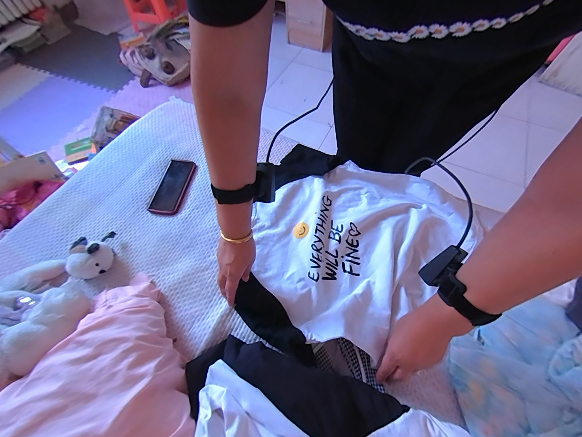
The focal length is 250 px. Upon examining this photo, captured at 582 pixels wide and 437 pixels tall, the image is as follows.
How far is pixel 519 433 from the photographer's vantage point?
1.355ft

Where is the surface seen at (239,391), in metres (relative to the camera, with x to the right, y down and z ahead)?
(-0.080, 0.267, 0.380)

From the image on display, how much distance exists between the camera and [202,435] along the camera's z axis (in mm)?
336

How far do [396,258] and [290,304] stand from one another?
0.247 m

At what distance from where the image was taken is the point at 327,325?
0.449m

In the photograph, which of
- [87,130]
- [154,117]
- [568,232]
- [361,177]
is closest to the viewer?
[568,232]

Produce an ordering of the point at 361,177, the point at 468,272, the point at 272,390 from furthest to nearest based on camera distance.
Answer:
1. the point at 361,177
2. the point at 272,390
3. the point at 468,272

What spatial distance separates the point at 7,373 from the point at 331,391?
1.763 ft

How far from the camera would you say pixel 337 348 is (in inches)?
18.42

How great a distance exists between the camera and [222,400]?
1.220 feet

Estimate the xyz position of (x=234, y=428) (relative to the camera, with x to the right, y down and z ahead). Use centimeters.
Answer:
(-8.0, 29.7, 34.9)

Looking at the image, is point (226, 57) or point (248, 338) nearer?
point (226, 57)

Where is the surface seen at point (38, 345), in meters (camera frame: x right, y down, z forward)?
(-0.413, 0.208, 0.404)

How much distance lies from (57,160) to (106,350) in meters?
1.647

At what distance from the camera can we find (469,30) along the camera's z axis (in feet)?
0.673

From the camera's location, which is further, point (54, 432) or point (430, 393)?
point (430, 393)

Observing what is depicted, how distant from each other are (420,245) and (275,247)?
0.331m

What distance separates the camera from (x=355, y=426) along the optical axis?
368mm

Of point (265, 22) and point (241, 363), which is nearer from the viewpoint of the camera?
point (265, 22)

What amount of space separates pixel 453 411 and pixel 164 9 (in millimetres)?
2857

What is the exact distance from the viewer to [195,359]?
0.457 m

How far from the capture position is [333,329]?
0.432 m

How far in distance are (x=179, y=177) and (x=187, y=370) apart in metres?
0.479
